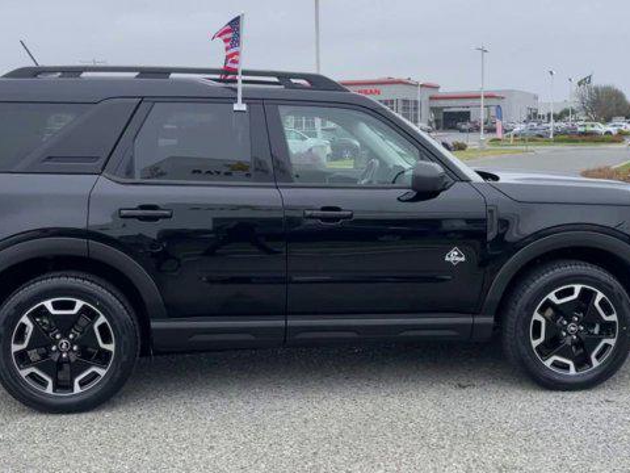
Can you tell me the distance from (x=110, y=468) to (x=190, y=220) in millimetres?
1359

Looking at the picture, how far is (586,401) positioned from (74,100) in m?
3.40

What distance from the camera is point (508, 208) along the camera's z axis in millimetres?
4385

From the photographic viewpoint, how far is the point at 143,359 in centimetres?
527

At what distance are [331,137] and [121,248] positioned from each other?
135 centimetres

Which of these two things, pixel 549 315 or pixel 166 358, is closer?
pixel 549 315

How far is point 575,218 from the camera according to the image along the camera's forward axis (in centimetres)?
441

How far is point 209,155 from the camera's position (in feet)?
14.0

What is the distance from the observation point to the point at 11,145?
412 centimetres

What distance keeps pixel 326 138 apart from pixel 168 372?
6.20 feet

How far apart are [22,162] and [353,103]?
6.27ft

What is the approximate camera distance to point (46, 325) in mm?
4092

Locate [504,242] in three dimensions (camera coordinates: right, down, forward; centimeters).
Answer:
(109, 3, 437)

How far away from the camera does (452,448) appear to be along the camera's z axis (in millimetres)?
3736

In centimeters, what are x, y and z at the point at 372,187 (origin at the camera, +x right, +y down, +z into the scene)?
(33, -28, 432)

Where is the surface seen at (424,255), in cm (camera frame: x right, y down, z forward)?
(62, 11, 431)

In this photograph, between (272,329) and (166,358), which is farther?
(166,358)

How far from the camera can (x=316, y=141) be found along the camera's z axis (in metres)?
4.41

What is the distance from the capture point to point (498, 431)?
13.0 feet

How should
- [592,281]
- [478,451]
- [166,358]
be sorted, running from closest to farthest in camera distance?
[478,451] < [592,281] < [166,358]

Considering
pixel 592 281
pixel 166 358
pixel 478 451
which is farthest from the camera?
pixel 166 358

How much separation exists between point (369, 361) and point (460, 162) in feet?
4.89
